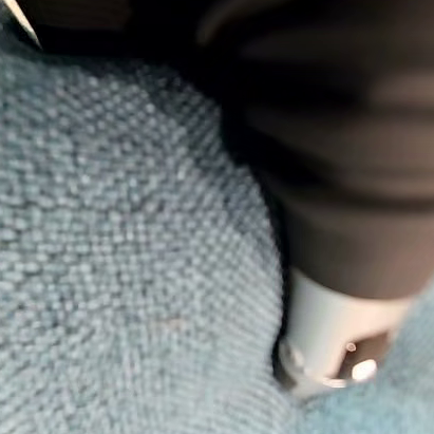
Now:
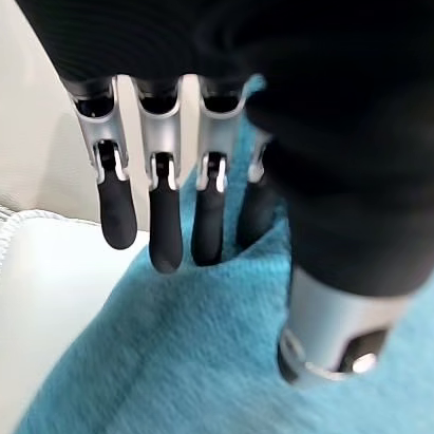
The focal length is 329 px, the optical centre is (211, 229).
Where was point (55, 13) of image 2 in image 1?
on the gripper
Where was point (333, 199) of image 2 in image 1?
on the gripper
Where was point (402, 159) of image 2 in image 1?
on the gripper
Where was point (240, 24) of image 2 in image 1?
on the gripper
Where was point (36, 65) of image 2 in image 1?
out of view
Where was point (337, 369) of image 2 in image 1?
on the gripper
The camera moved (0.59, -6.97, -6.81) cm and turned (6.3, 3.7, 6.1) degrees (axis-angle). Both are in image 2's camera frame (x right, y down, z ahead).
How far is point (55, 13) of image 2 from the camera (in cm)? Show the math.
Match in image 1: it moves with the camera, so can't triangulate
Depth by eye ≈ 6.0 cm
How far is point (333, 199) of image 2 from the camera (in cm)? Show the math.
Match in image 1: it moves with the camera, so can't triangulate
Depth by eye ≈ 5.0 cm
